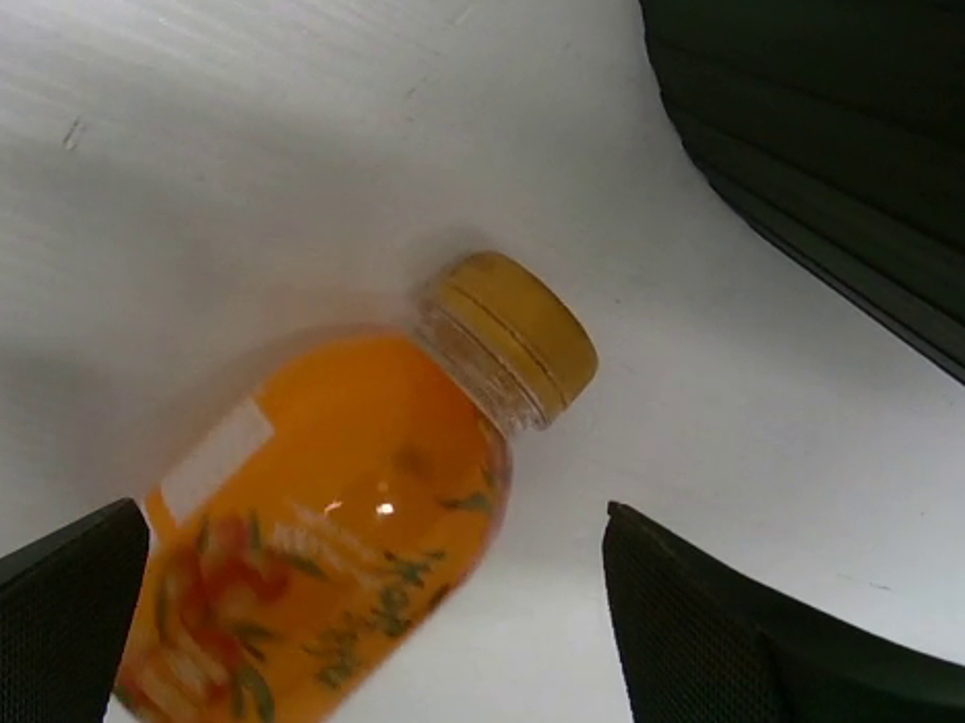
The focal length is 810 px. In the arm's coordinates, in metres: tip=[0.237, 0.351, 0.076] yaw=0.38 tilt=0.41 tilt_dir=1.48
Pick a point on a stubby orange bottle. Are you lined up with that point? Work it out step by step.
Stubby orange bottle: pixel (335, 546)
Where the gripper would land: (371, 517)
Gap right in the image ~ -0.007 m
Gap up in the image ~ -0.005 m
Image right, in the arm's axes = (cos(yaw), sin(yaw)) = (cos(0.38), sin(0.38)) = (0.929, 0.371)
Image up, in the arm's axes = (-sin(yaw), cos(yaw)) = (-0.371, 0.929)
Move = gap right * image right + gap up * image up = -0.007 * (0.929, 0.371) + (-0.005) * (-0.371, 0.929) = (-0.005, -0.007) m
Goal = tip + move = (0.237, 0.351) + (-0.005, -0.007) = (0.232, 0.344) m
Length of the move = sqrt((-0.005)**2 + (-0.007)**2) = 0.009 m
Lined up (within 0.02 m)? 0.009 < 0.02, so yes
